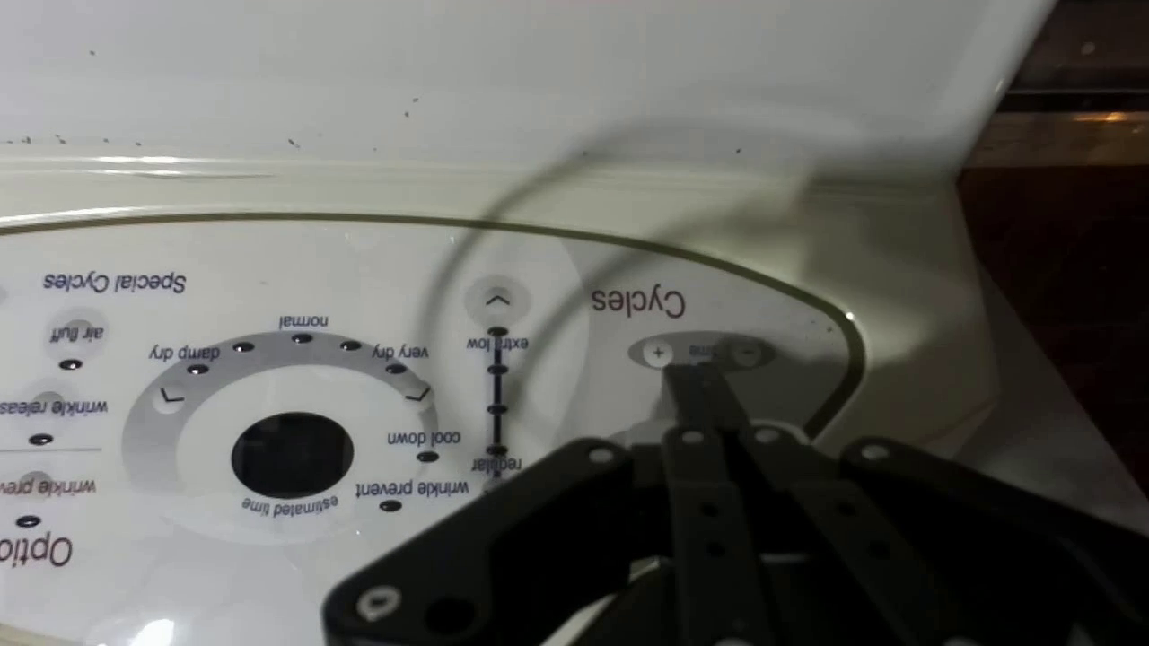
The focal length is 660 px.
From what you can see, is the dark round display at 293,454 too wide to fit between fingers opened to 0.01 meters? Yes.
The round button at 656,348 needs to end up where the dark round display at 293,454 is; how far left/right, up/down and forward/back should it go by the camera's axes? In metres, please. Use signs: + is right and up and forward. -0.109, -0.031, -0.019
